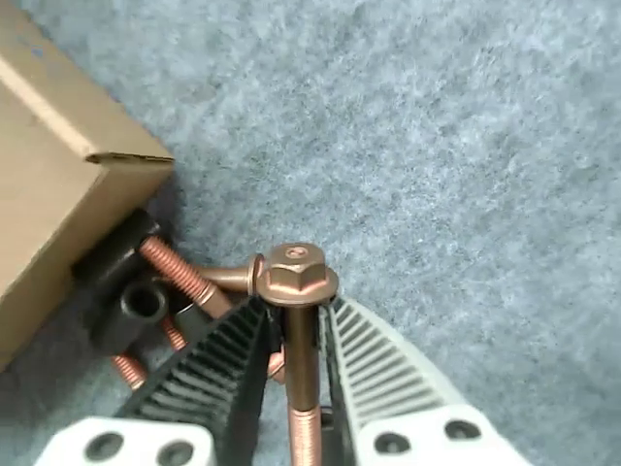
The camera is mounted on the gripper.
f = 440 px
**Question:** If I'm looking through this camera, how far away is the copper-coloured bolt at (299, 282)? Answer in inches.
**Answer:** 4.6

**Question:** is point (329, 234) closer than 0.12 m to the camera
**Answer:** Nope

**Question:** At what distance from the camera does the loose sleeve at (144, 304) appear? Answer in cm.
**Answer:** 15.8

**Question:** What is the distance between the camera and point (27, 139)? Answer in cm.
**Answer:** 13.7

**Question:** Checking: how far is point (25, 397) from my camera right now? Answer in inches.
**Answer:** 7.5

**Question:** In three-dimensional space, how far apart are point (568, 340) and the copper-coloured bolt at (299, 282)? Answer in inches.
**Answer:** 4.6

